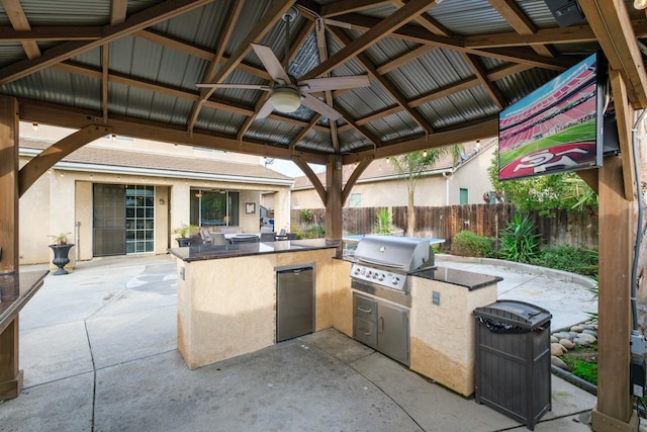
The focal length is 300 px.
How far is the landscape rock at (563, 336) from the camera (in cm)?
415.6
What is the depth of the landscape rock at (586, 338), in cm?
396.7
